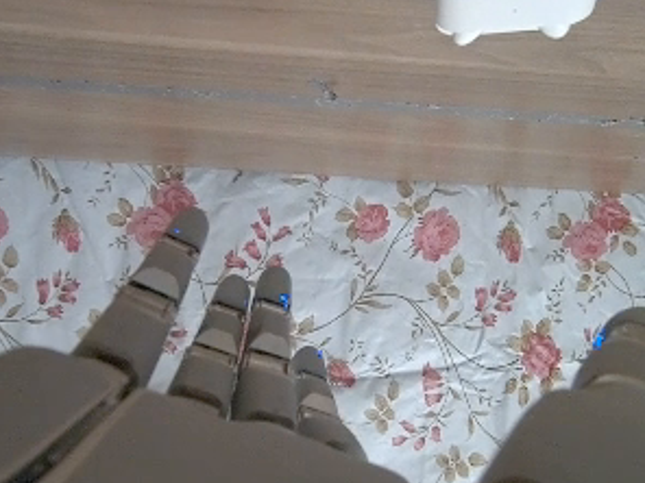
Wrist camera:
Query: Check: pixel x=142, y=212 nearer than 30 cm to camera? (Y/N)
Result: N
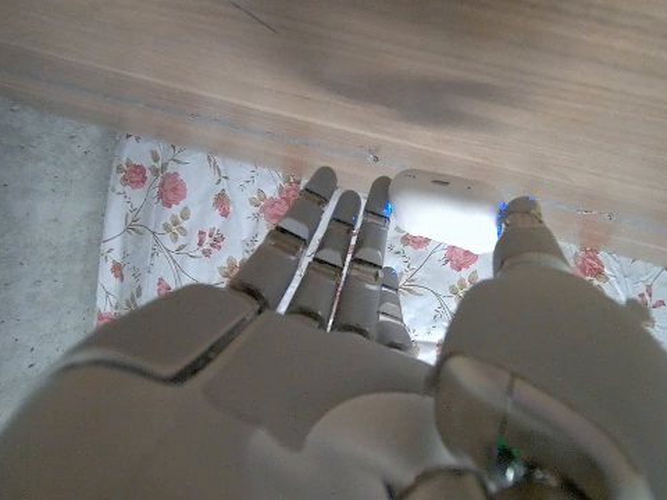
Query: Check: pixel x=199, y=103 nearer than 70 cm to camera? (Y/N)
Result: Y
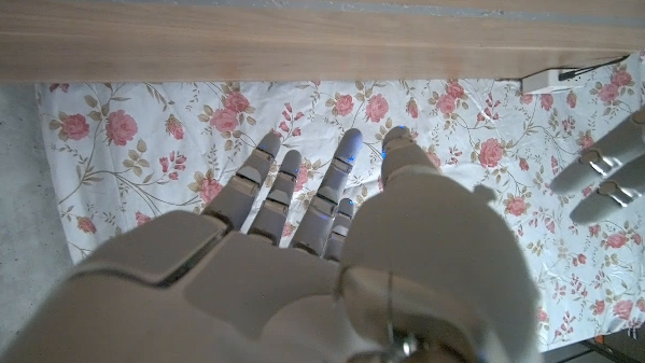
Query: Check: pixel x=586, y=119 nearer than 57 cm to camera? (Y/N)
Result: N
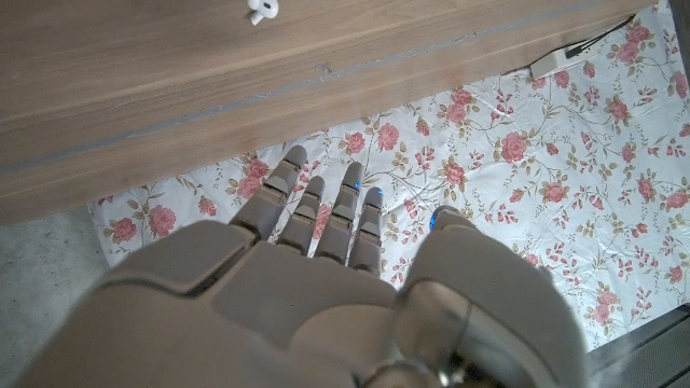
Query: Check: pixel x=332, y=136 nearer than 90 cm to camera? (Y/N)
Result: Y
